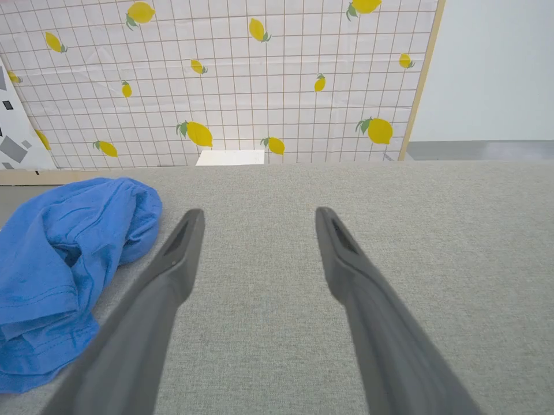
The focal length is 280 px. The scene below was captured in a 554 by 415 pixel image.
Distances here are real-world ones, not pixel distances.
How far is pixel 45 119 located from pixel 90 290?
98.2 centimetres

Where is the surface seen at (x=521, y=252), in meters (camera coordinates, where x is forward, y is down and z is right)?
(0.289, 0.044, 0.238)

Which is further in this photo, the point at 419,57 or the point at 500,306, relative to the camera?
the point at 419,57

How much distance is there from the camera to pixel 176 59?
76.4 centimetres

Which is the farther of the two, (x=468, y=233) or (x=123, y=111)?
(x=123, y=111)

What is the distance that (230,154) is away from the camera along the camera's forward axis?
36.75 inches

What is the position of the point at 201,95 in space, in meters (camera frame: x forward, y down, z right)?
(0.833, -0.346, -0.232)

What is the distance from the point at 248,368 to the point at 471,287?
20.2 cm

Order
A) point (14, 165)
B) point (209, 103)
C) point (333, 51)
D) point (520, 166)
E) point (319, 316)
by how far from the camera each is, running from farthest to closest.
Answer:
point (14, 165) → point (209, 103) → point (333, 51) → point (520, 166) → point (319, 316)

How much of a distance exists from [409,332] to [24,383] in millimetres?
261

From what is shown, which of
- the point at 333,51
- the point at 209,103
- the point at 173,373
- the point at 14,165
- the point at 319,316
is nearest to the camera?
the point at 173,373

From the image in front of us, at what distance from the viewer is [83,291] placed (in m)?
0.202

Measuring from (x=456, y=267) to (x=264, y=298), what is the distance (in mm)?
181

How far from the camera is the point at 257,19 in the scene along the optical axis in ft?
2.345

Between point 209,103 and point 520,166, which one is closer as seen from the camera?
point 520,166

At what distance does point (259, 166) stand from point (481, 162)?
0.349 m

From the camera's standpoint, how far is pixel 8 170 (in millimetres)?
986

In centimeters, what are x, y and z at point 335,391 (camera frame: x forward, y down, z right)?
(19.5, 12.4, 3.9)

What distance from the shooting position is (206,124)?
2.917 ft

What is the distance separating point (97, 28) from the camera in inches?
27.47

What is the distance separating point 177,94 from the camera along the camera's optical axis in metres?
0.825

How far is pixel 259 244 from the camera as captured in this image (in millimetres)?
296

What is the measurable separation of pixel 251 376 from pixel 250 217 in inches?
6.74
